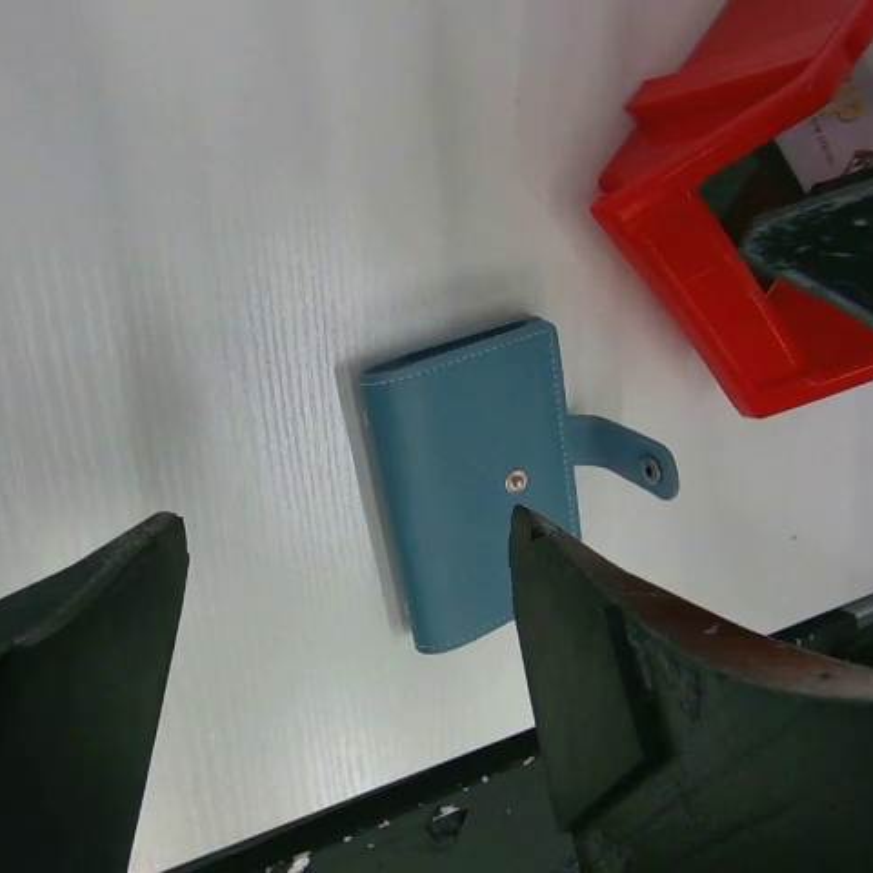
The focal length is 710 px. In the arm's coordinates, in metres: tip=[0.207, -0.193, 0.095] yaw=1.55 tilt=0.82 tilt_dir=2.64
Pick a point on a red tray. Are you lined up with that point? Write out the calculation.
Red tray: at (770, 64)
Going straight down, the gripper lands at: (230, 460)
Gap right in the image ≈ 0.151 m
Gap up in the image ≈ 0.117 m
Image right, in the arm's axes = (cos(yaw), sin(yaw)) = (cos(1.55), sin(1.55)) = (0.021, 1.000)
Image up, in the arm's axes = (-sin(yaw), cos(yaw)) = (-1.000, 0.021)
Move = gap right × image right + gap up × image up = 0.151 × (0.021, 1.000) + 0.117 × (-1.000, 0.021) = (-0.114, 0.153) m
New position = tip + move = (0.207, -0.193) + (-0.114, 0.153) = (0.093, -0.040) m
Distance to move = √((-0.114)² + 0.153²) = 0.191 m
Lined up (within 0.02 m)? 0.191 ≥ 0.02, so no
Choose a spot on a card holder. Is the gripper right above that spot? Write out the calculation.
Card holder: at (473, 435)
Going straight down, the gripper lands at: (230, 460)
Gap right in the image ≈ 0.079 m
Gap up in the image ≈ 0.004 m
Image right, in the arm's axes = (cos(yaw), sin(yaw)) = (cos(1.55), sin(1.55)) = (0.021, 1.000)
Image up, in the arm's axes = (-sin(yaw), cos(yaw)) = (-1.000, 0.021)
Move = gap right × image right + gap up × image up = 0.079 × (0.021, 1.000) + 0.004 × (-1.000, 0.021) = (-0.002, 0.079) m
New position = tip + move = (0.207, -0.193) + (-0.002, 0.079) = (0.205, -0.114) m
Distance to move = √((-0.002)² + 0.079²) = 0.079 m
Lined up (within 0.02 m)? 0.079 ≥ 0.02, so no
